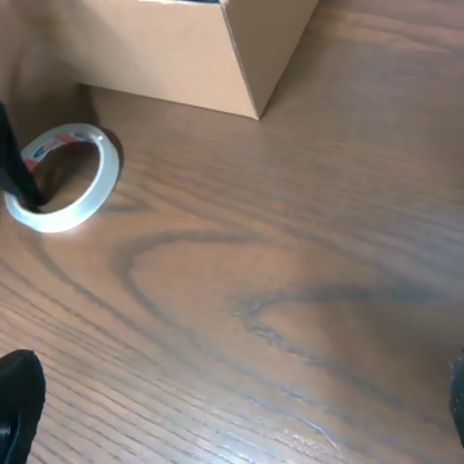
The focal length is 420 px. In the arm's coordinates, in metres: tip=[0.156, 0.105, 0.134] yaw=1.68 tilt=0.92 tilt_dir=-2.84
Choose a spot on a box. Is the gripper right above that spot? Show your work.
Box: pixel (197, 53)
Spot straight below the gripper: (310, 416)
Gap right in the image: about -0.053 m
Gap up in the image: about 0.217 m
Image right, in the arm's axes = (cos(yaw), sin(yaw)) = (cos(1.68), sin(1.68)) = (-0.109, 0.994)
Image up, in the arm's axes = (-sin(yaw), cos(yaw)) = (-0.994, -0.109)
Move = gap right * image right + gap up * image up = -0.053 * (-0.109, 0.994) + 0.217 * (-0.994, -0.109) = (-0.210, -0.076) m
Goal = tip + move = (0.156, 0.105) + (-0.210, -0.076) = (-0.054, 0.029) m
Distance to move = sqrt((-0.210)^2 + (-0.076)^2) = 0.223 m
Lined up (within 0.02 m)? 0.223 >= 0.02, so no
